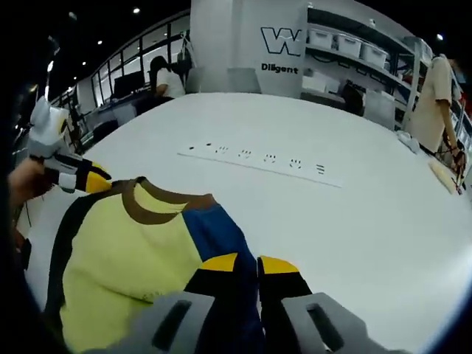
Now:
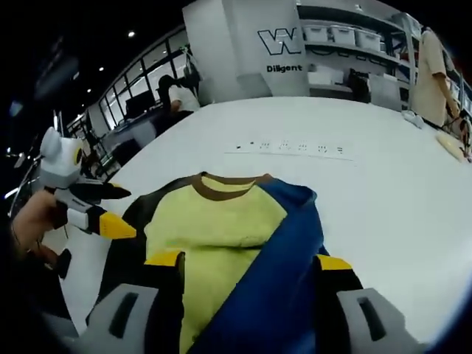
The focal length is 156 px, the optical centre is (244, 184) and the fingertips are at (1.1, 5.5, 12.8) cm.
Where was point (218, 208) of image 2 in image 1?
[137, 234]
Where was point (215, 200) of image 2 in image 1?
[137, 221]
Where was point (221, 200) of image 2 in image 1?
[143, 223]
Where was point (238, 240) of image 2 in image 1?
[140, 292]
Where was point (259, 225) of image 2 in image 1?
[169, 273]
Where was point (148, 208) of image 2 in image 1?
[79, 214]
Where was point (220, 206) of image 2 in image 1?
[139, 232]
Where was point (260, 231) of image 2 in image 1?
[168, 284]
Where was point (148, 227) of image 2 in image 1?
[74, 240]
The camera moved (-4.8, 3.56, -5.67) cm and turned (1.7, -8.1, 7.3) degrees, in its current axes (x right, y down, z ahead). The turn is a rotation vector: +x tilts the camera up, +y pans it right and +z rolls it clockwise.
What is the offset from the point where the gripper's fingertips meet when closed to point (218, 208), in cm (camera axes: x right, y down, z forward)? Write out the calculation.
In image 1: (137, 234)
Lens distortion: too large to triangulate
Estimated depth ≈ 21.2 cm
Right of the camera = (x − centre x) × depth ÷ focal length = (218 − 244) × 21.2 ÷ 156 = -3.5 cm
Down from the camera = (y − centre y) × depth ÷ focal length = (208 − 184) × 21.2 ÷ 156 = 3.3 cm
From the fingertips = (right, down, depth) − fingertips = (-3.5, 3.3, 21.2) − (1.1, 5.5, 12.8) = (-4.6, -2.2, 8.4) cm
Between the fingers? no
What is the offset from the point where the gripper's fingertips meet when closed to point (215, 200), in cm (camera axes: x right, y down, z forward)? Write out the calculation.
In image 1: (137, 221)
Lens distortion: too large to triangulate
Estimated depth ≈ 22.7 cm
Right of the camera = (x − centre x) × depth ÷ focal length = (215 − 244) × 22.7 ÷ 156 = -4.2 cm
Down from the camera = (y − centre y) × depth ÷ focal length = (200 − 184) × 22.7 ÷ 156 = 2.3 cm
From the fingertips = (right, down, depth) − fingertips = (-4.2, 2.3, 22.7) − (1.1, 5.5, 12.8) = (-5.3, -3.2, 9.9) cm
Between the fingers? no
